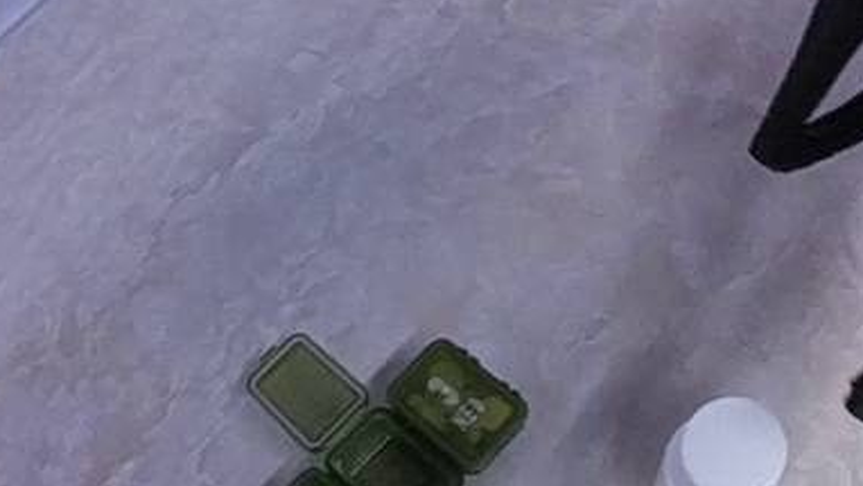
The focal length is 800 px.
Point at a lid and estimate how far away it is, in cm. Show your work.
Location: (301, 385)
Edge pixels: (276, 419), (334, 361)
Apparent size = √((334 - 276)² + (419 - 361)²) = 82 px
True size ≈ 2.8 cm
Depth = focal length · true size / apparent size = 800 · 2.8 / 82 = 27.3 cm
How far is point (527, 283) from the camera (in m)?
0.292
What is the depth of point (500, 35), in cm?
36.6
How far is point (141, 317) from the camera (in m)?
0.310
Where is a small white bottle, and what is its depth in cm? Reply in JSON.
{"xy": [724, 460], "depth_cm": 18.7}
